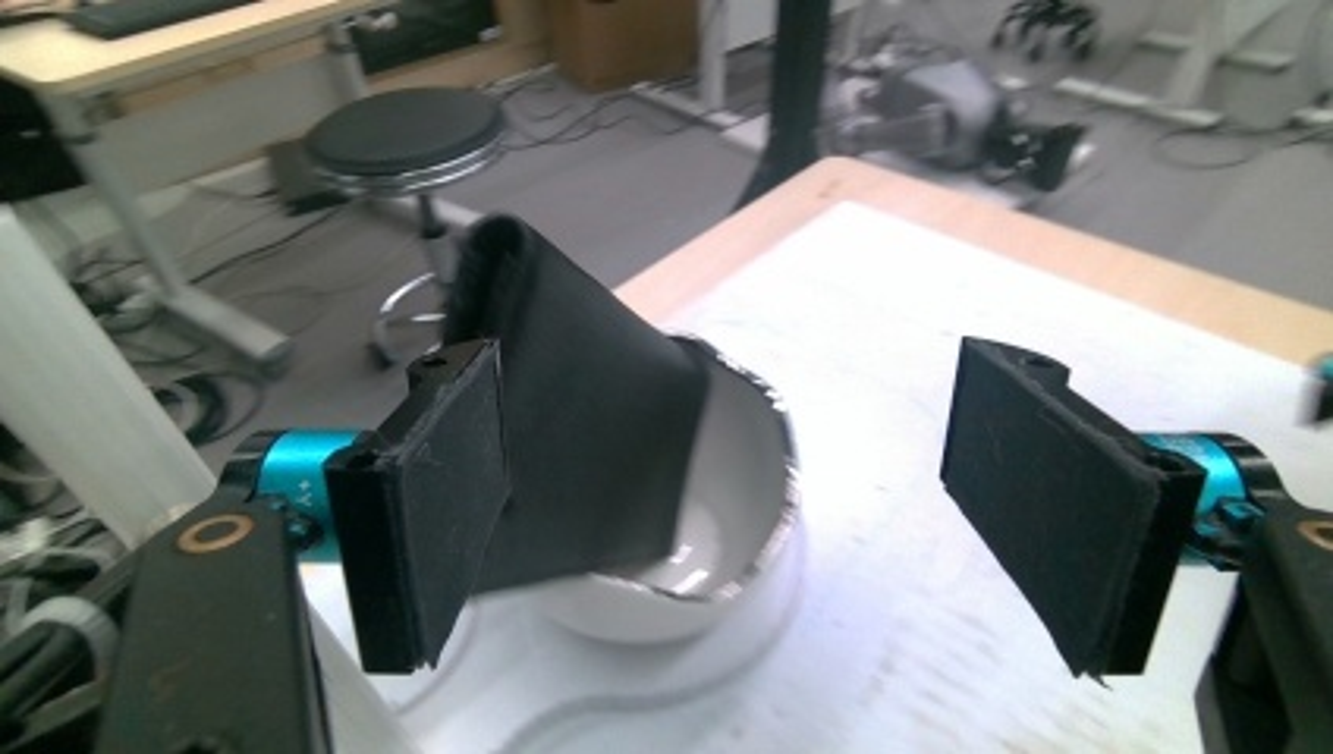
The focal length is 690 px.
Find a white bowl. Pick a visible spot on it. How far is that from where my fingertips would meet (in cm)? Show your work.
Where the fingertips would meet: at (724, 422), depth ≈ 11.4 cm
White bowl: at (649, 604), depth ≈ 24.9 cm
Ahead = object depth - fingertip depth = 24.9 - 11.4 = 13.5 cm
Right of the fingertips ≈ -1.6 cm
Down from the fingertips ≈ 7.6 cm
Total distance = sqrt(ahead^2 + right^2 + down^2) = sqrt(13.5^2 + (-1.6)^2 + 7.6^2) = 15.6 cm
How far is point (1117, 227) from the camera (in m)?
1.72
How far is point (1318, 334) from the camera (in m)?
0.48
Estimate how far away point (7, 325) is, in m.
0.11
